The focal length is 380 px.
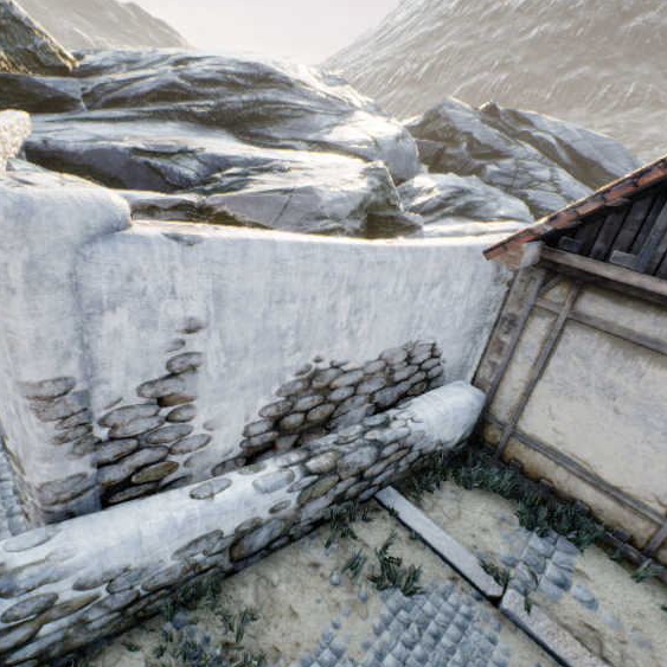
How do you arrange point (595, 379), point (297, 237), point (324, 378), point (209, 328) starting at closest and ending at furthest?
point (209, 328) < point (297, 237) < point (324, 378) < point (595, 379)

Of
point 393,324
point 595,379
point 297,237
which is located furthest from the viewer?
point 595,379

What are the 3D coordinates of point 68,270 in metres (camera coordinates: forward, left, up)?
(2.09, 1.48, 0.35)

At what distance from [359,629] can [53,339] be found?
336cm

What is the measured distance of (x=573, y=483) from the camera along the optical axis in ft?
15.8

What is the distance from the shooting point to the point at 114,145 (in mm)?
9140

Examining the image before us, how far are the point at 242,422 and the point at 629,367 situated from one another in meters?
4.12

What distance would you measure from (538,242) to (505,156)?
18229 mm

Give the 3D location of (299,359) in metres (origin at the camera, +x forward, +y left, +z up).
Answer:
(3.53, 0.32, -0.24)

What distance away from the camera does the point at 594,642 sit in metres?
3.67

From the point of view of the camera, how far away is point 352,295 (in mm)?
3562

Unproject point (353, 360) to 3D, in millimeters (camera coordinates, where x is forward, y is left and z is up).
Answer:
(4016, -212, -282)

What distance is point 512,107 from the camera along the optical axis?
73.8 metres

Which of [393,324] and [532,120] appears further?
[532,120]

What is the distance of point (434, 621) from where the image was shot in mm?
3569

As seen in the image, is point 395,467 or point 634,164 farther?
point 634,164

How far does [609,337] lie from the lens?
4214 mm

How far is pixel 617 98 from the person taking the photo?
6803cm

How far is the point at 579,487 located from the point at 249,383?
14.2 ft

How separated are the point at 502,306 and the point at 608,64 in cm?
9895

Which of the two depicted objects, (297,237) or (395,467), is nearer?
(297,237)

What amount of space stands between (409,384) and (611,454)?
2.40 meters

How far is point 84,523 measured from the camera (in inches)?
109
